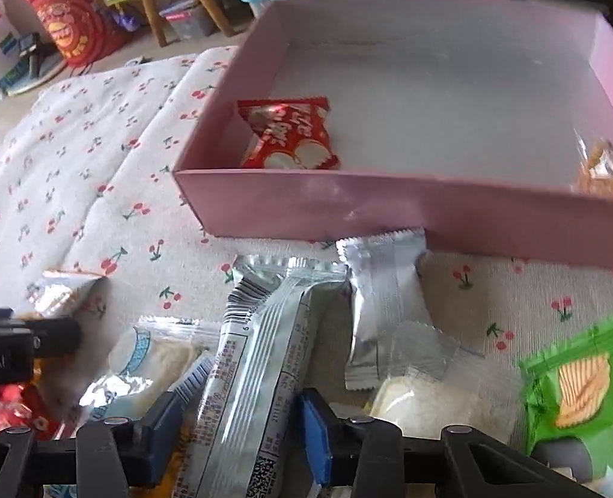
Question: nearer the camera? the point at <311, 182> or the point at <521, 472>
1. the point at <521, 472> 2. the point at <311, 182>
Answer: 1

Question: How far does the point at <521, 472> sit from the point at <42, 118>?
1. 8.5 in 2. 17.6 in
Answer: 2

Question: For the log: distance between the point at <515, 63> and the point at <92, 12>?
1. 52.1 in 2. 27.4 in
Answer: 1

Question: So how much further back is the point at <368, 51> than the point at <524, 193>, then?
1. 5.9 in 2. 3.2 in
Answer: 1

